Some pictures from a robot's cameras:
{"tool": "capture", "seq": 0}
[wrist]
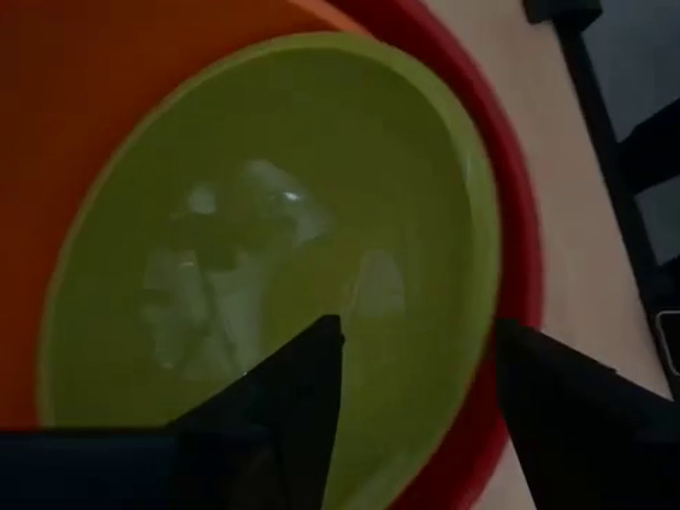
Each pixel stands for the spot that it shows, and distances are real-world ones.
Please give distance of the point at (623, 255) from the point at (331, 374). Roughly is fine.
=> About 28 cm apart.
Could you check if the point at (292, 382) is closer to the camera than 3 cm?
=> No.
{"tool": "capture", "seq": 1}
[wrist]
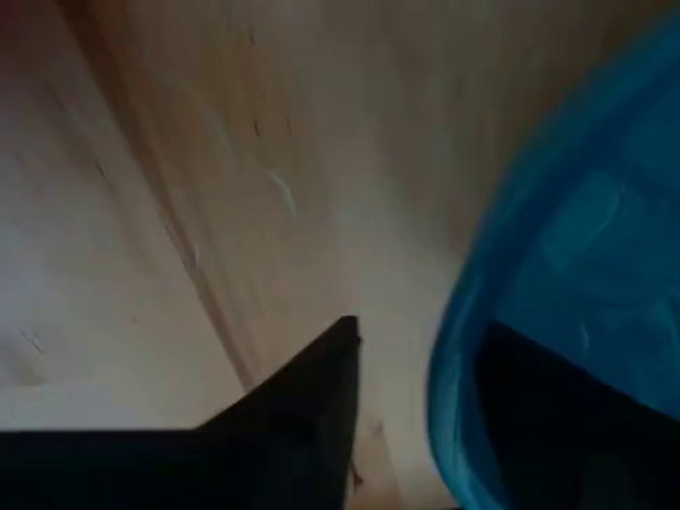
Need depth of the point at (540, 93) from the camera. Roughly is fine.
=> It's roughly 12 cm from the lens.
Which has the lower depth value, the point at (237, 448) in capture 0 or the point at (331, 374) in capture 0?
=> It looks like the point at (237, 448) in capture 0 is nearer.
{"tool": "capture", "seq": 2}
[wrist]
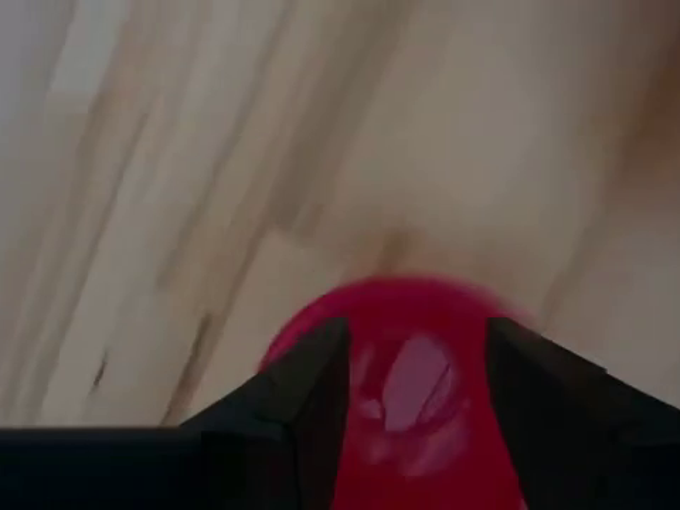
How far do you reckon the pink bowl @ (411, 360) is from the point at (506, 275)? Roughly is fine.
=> It's about 6 cm.
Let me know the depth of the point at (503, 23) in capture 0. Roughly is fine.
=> Depth: 31 cm.
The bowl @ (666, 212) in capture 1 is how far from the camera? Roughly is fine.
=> Around 13 cm.
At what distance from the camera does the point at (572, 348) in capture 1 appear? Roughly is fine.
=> Somewhere near 14 cm.
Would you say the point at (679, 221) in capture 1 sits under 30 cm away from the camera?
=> Yes.
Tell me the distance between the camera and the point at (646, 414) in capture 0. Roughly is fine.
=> Looks like 6 cm.
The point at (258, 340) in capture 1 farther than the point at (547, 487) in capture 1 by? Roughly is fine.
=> Roughly 9 cm.
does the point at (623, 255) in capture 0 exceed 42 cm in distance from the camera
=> No.
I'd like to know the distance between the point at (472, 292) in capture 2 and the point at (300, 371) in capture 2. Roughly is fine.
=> It's about 15 cm.
